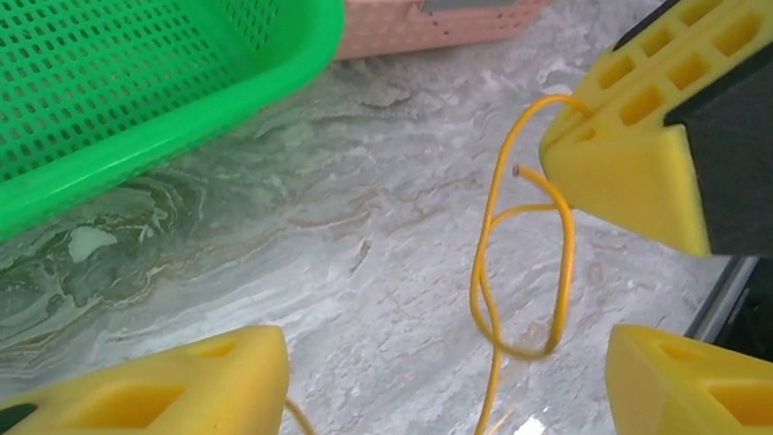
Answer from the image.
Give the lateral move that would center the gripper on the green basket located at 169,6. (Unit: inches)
7 inches to the left.

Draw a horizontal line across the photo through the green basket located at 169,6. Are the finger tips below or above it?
Below.

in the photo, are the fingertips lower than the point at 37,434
No.

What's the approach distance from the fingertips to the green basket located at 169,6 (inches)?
Around 12 inches.

